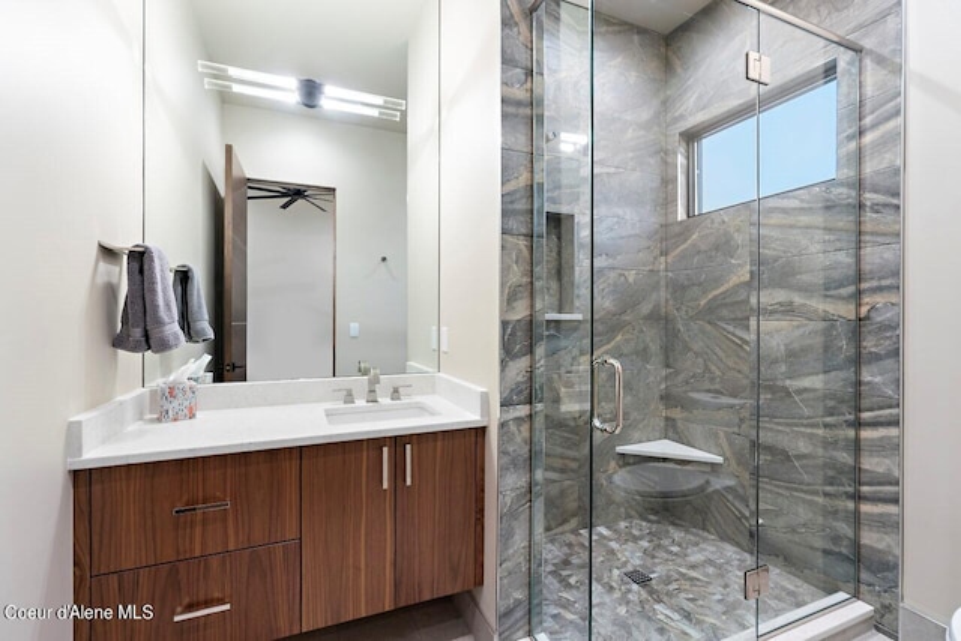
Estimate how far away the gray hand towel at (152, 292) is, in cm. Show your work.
Opposite edges: (154, 246), (136, 353)
Physical size: about 36.5 cm
Size in pixels = sqrt((154 - 136)^2 + (353 - 246)^2) = 109 px
Focal length: about 440 px
Depth = focal length * physical size / size in pixels = 440 * 36.5 / 109 = 147.3 cm
